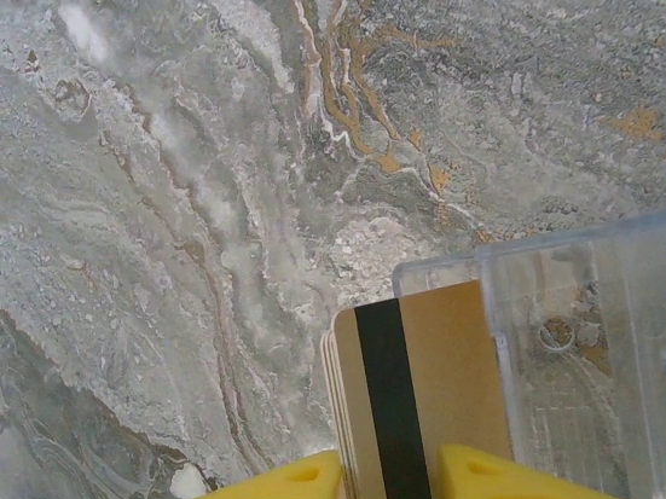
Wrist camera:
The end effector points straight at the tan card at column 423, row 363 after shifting 6 mm to the right and 20 mm up.
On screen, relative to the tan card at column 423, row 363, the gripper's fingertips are lower.
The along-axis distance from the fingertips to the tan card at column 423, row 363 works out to 8 mm.
